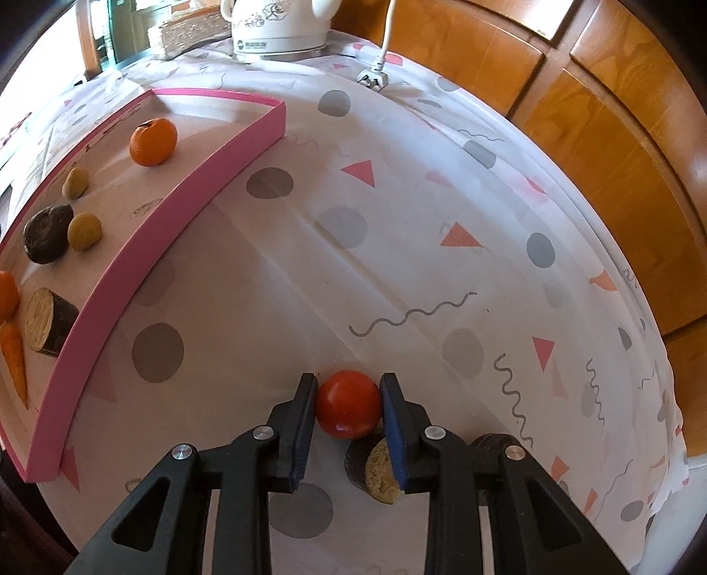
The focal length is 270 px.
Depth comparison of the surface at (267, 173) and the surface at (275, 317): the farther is the surface at (267, 173).
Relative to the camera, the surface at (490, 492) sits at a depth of 6.0 cm.
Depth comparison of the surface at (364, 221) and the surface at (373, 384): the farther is the surface at (364, 221).
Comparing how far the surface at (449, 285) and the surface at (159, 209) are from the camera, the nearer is the surface at (159, 209).
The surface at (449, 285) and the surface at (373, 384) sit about 8.5 cm from each other.
